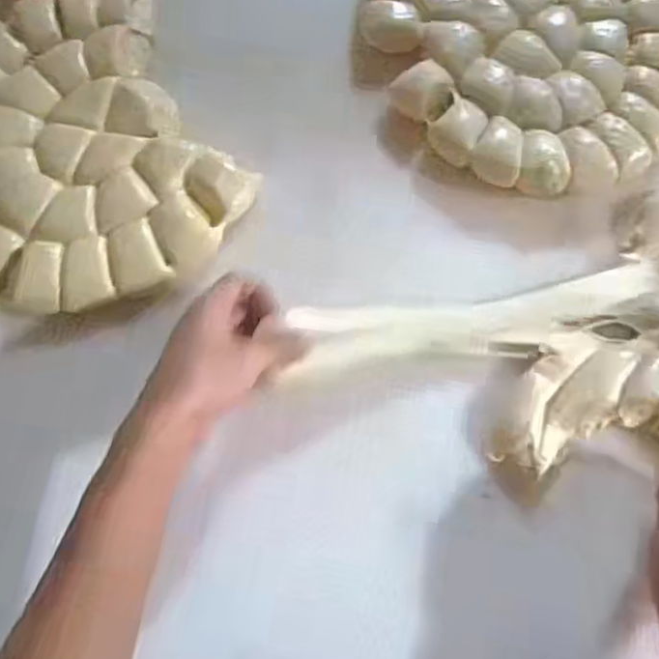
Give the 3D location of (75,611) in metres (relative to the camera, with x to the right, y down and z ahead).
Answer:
(-0.131, 0.141, 0.389)

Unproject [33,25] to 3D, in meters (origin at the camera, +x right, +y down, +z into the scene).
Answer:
(-0.250, -0.257, 0.556)

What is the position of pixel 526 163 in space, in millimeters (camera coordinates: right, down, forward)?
(147, -126, 516)

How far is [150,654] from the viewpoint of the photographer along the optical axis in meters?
0.466

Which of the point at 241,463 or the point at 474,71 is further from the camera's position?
the point at 474,71

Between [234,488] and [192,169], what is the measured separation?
23.3 cm

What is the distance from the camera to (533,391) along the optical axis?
1.611 ft

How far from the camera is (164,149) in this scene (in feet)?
1.739

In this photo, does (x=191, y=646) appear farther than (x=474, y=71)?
No

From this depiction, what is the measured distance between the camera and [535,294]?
52.0 cm

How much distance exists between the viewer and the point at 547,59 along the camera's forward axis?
0.545 meters

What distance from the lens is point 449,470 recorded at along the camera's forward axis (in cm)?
50.1

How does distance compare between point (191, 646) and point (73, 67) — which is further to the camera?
point (73, 67)

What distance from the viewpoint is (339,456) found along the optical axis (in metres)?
0.497

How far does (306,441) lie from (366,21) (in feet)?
1.112

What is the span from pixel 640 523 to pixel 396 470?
0.158 m

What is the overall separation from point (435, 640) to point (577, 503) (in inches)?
4.97

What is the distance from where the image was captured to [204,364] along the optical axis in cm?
43.3

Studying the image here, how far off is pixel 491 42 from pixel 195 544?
0.437m

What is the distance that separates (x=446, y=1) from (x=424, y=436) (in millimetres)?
355

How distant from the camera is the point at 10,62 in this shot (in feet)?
1.803
